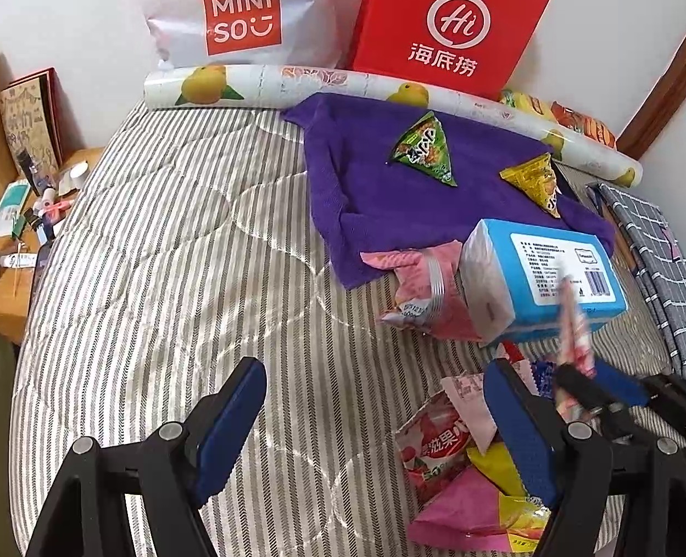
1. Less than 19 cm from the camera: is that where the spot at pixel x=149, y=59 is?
Nope
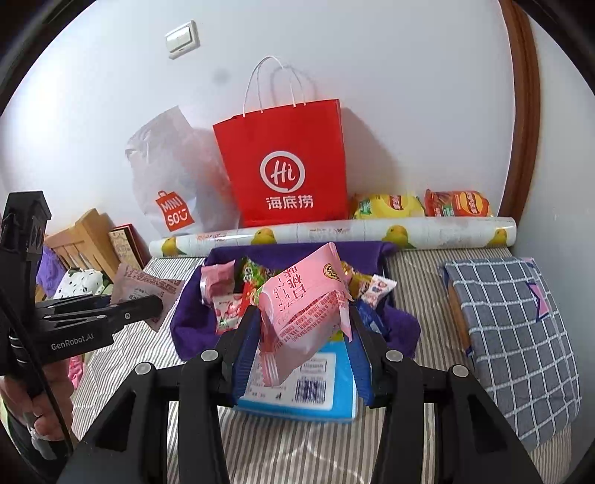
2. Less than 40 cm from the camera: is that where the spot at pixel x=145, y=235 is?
Nope
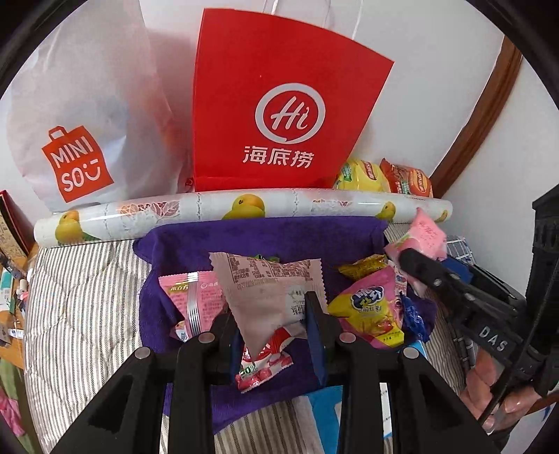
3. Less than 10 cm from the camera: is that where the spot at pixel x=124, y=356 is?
Nope
